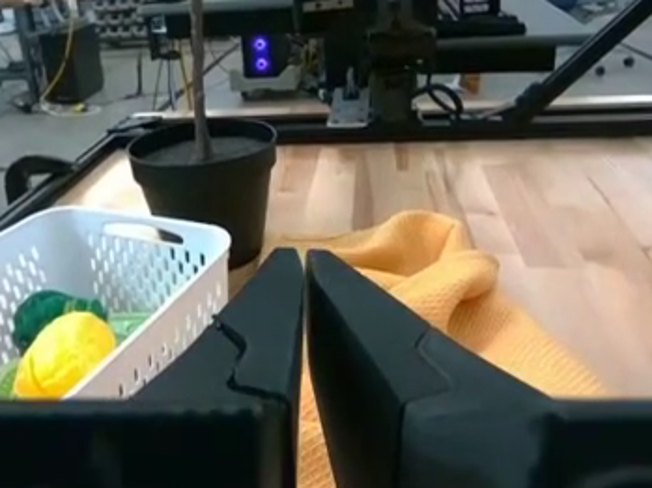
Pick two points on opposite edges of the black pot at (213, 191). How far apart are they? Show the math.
Physical size ≈ 10.1 cm
Edges: (144, 194), (268, 194)
Size in the image = 268 - 144 = 124 px
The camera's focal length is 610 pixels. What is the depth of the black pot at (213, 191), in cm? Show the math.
Distance = focal length × physical size / size in the image = 610 × 10.1 / 124 = 49.7 cm
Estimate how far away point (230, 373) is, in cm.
6.2
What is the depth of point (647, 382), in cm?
34.5
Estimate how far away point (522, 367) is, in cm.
31.5
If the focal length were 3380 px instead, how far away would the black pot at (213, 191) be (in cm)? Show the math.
Distance = focal length × physical size / size in the image = 3380 × 10.1 / 124 = 275.3 cm
